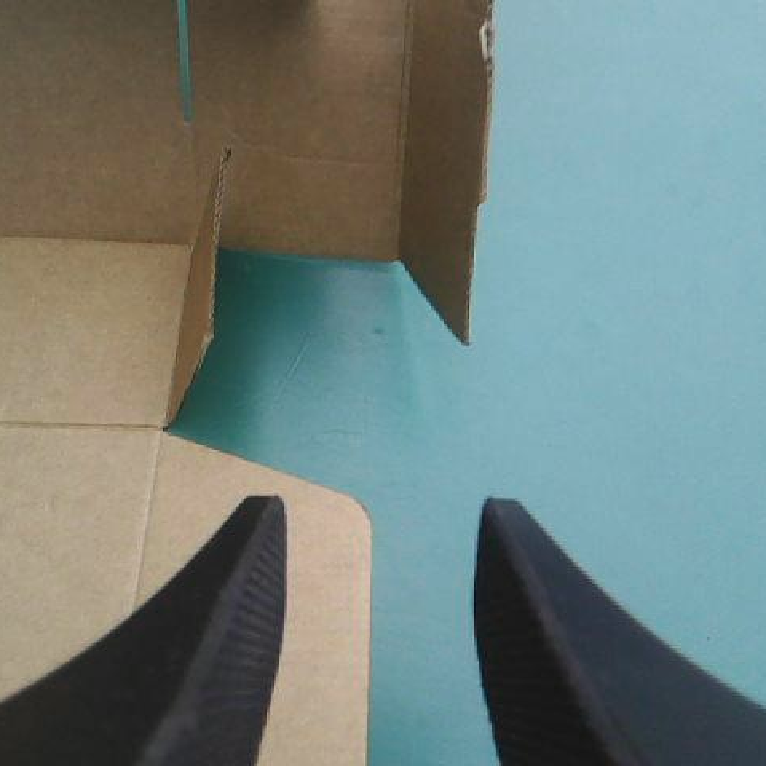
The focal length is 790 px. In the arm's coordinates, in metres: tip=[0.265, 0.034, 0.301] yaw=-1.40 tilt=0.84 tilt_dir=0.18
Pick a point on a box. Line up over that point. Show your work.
Box: pixel (82, 304)
Going straight down, the gripper lands at: (375, 677)
Offset right in the image ~ -0.145 m
Offset up in the image ~ 0.167 m
Image right, in the arm's axes = (cos(yaw), sin(yaw)) = (cos(-1.40), sin(-1.40)) = (0.170, -0.985)
Image up, in the arm's axes = (-sin(yaw), cos(yaw)) = (0.985, 0.170)
Move = offset right * image right + offset up * image up = -0.145 * (0.170, -0.985) + 0.167 * (0.985, 0.170) = (0.140, 0.171) m
Goal = tip + move = (0.265, 0.034) + (0.140, 0.171) = (0.405, 0.205) m
Distance to move = sqrt(0.140**2 + 0.171**2) = 0.221 m
Lined up already (within 0.02 m)? 0.221 >= 0.02, so no
